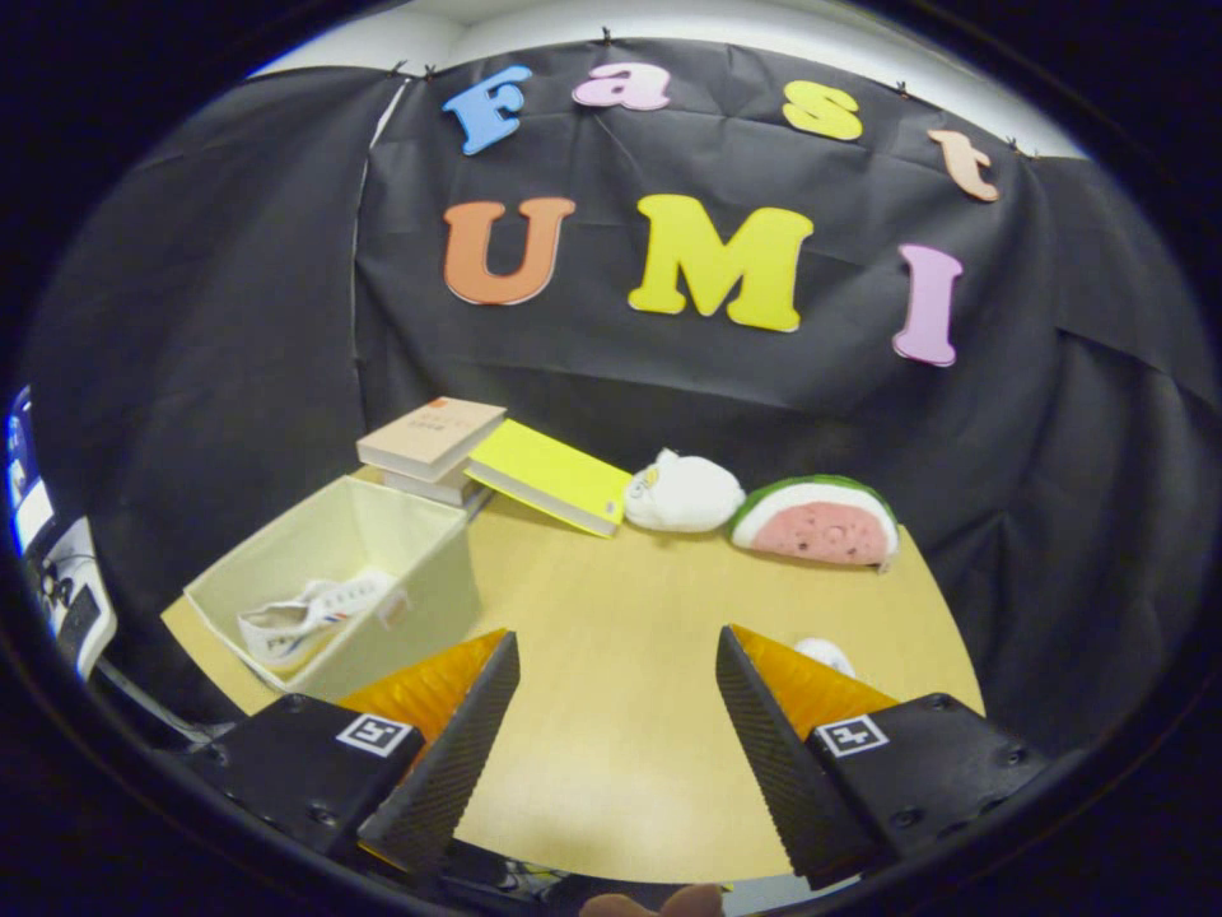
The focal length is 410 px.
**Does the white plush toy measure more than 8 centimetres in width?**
yes

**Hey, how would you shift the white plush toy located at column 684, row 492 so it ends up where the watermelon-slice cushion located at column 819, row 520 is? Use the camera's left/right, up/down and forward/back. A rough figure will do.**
right 21 centimetres, down 5 centimetres and back 5 centimetres

